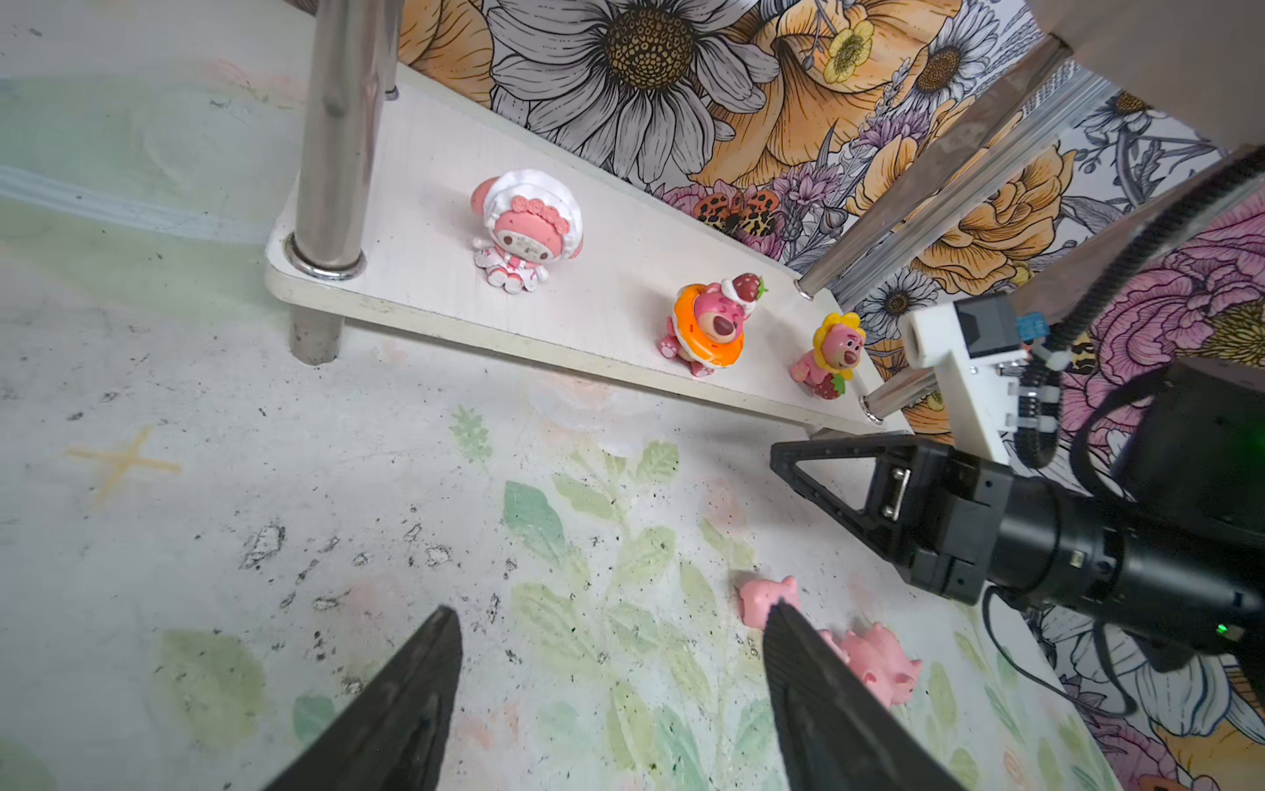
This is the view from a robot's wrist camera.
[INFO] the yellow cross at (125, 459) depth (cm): 18
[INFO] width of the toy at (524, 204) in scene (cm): 5
